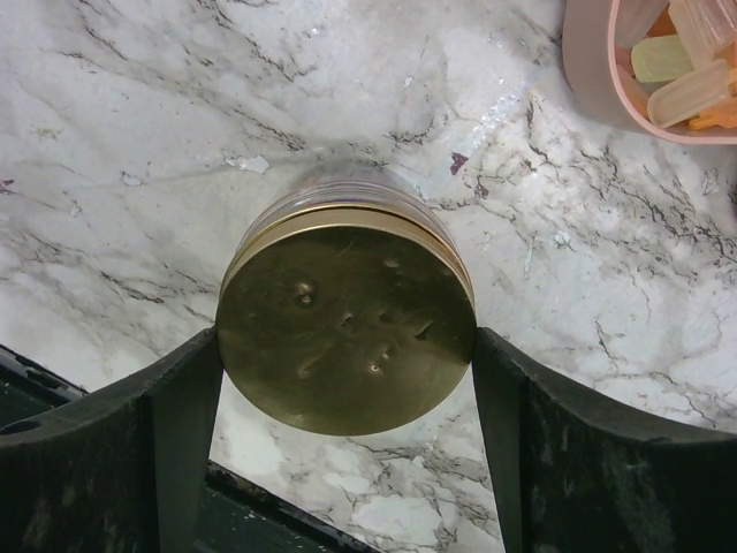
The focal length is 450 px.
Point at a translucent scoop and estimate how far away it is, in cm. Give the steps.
Pixel: (699, 89)
Endpoints: (684, 76), (700, 109)
Size in pixels = √((700 - 684)² + (109 - 76)²) = 37 px
True size ≈ 1.4 cm
Distance from the camera = focal length × true size / size in pixels = 450 × 1.4 / 37 = 17.0 cm
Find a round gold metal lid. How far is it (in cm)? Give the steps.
Pixel: (347, 322)
Endpoints: (217, 322), (475, 322)
Size in pixels = 475 - 217 = 258 px
True size ≈ 8.0 cm
Distance from the camera = focal length × true size / size in pixels = 450 × 8.0 / 258 = 14.0 cm
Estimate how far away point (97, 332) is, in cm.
22.3
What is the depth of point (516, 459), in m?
0.100
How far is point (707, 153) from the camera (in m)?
0.196
